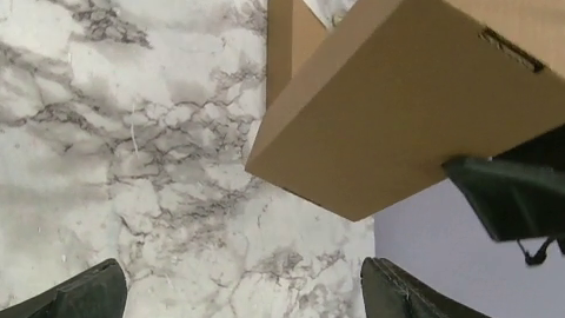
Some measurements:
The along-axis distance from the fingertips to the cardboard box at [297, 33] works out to 0.383 metres.
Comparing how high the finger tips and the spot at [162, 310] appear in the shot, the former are higher.
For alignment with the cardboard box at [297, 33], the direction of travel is right.
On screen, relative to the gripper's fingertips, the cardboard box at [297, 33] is higher.
